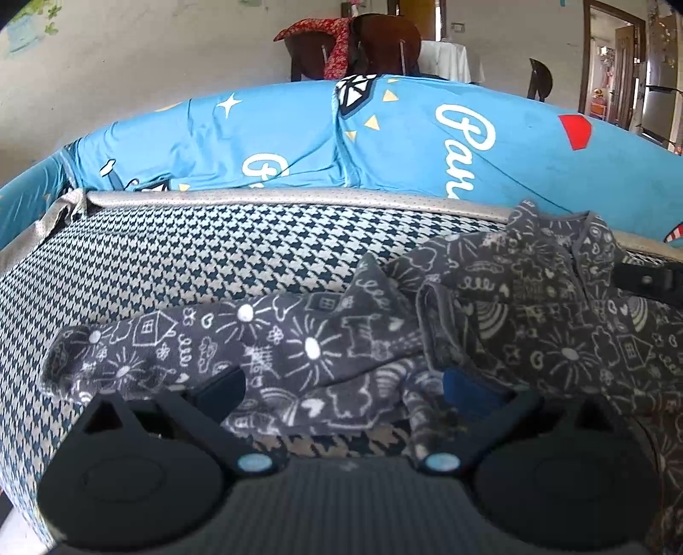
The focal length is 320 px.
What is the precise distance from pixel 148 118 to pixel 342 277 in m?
0.52

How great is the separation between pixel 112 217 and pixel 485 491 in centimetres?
65.1

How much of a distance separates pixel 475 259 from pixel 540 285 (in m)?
0.07

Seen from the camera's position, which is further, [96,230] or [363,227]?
[96,230]

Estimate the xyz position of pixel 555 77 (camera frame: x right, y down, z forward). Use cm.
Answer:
(237.1, -249.5, 241.6)

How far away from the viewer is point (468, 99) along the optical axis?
0.35 m

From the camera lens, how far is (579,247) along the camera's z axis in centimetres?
30.0

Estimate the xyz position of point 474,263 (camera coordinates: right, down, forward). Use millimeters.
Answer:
(117, -29, 279)

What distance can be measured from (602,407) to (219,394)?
0.422ft

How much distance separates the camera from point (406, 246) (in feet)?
1.09

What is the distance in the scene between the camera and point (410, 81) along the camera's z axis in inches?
14.32

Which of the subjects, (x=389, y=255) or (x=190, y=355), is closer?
(x=190, y=355)

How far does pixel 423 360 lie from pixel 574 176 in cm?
37.0

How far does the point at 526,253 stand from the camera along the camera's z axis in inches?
11.05

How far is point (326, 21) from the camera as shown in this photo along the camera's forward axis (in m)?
1.06

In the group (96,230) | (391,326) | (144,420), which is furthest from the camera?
(96,230)

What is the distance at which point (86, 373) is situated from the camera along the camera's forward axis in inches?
8.42

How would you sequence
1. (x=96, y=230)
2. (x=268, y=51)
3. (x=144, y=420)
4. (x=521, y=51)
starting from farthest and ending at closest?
1. (x=521, y=51)
2. (x=268, y=51)
3. (x=96, y=230)
4. (x=144, y=420)

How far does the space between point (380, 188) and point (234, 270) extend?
228 millimetres

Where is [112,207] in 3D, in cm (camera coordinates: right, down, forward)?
(-46.9, -17.3, 48.8)

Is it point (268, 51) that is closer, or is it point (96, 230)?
point (96, 230)

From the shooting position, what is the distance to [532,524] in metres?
0.04

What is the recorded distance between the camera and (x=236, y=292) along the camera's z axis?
29.9 cm
